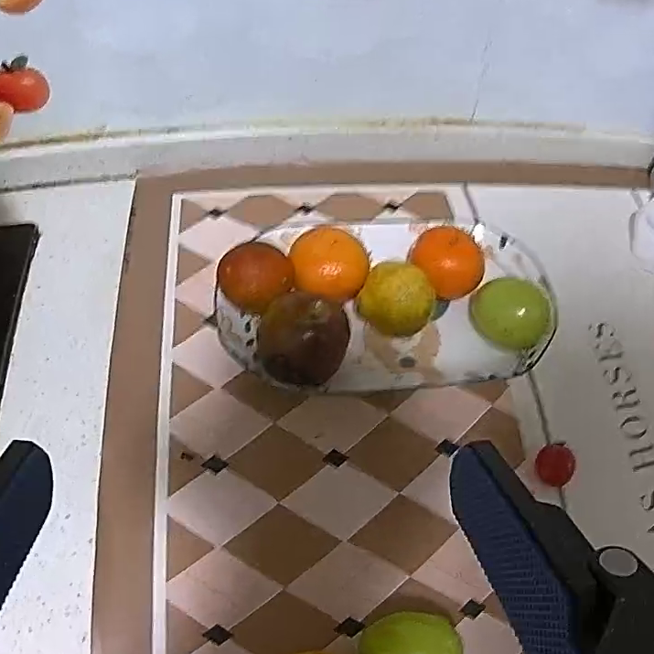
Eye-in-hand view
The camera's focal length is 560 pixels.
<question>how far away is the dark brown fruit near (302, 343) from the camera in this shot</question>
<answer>36.5 centimetres</answer>
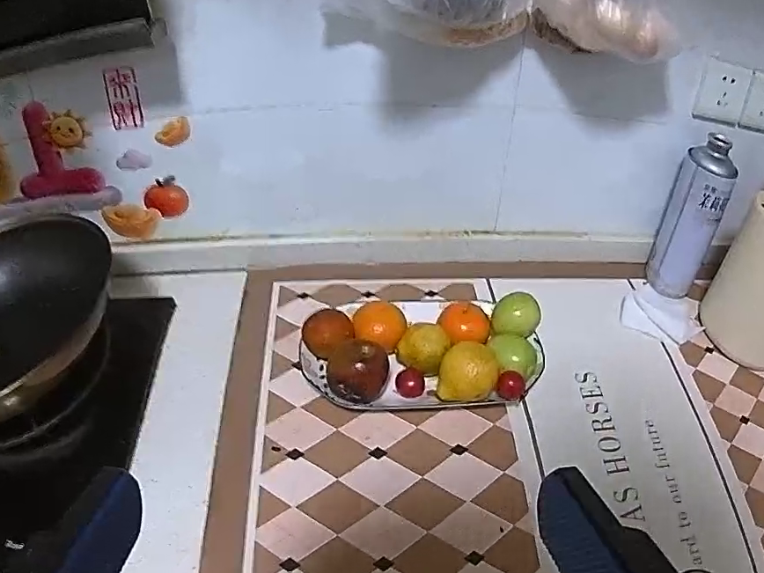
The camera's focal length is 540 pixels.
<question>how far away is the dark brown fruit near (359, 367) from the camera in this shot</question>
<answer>53.5 centimetres</answer>
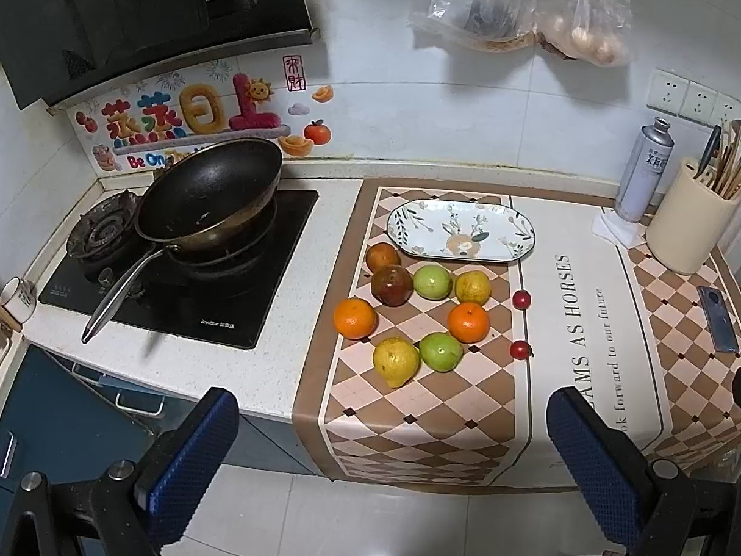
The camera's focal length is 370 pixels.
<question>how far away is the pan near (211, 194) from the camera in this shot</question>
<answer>72.0 centimetres</answer>
